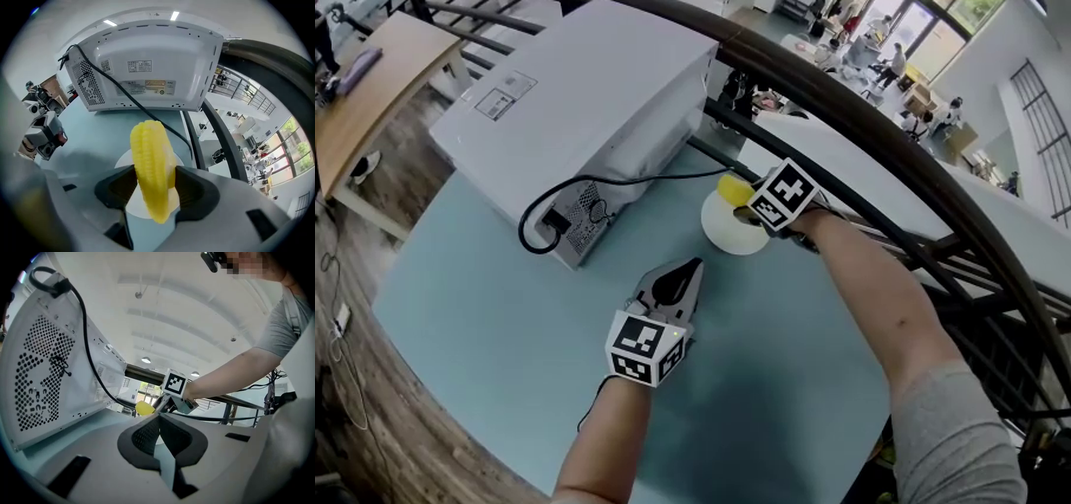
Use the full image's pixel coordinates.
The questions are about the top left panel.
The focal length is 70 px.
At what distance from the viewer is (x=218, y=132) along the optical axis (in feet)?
0.615

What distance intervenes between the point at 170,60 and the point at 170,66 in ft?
0.038

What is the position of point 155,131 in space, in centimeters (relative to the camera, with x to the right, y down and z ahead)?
(-0.2, 0.4, 8.2)

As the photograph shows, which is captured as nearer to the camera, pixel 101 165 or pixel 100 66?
pixel 100 66

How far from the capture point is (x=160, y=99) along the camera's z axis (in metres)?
0.186

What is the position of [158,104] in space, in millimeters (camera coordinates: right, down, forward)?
(4, -71, 215)

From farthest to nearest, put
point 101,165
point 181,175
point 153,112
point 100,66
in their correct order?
1. point 153,112
2. point 101,165
3. point 100,66
4. point 181,175

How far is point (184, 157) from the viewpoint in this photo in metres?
0.173

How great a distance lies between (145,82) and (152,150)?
0.143 meters

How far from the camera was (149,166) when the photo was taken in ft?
0.242

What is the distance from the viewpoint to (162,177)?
2.84 inches

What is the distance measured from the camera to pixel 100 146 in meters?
0.177

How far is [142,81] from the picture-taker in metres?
0.145

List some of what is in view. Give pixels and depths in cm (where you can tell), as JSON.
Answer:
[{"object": "yellow corn cob", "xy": [152, 168], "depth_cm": 7.3}, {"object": "boxy white microwave oven", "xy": [147, 64], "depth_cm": 11.8}, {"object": "round white plate", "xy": [122, 164]}, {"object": "dark curved metal railing", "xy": [275, 64]}]

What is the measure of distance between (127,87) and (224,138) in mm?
282

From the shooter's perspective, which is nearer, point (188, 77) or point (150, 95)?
point (188, 77)

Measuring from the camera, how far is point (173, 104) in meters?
0.213

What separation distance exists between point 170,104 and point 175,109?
3.1cm
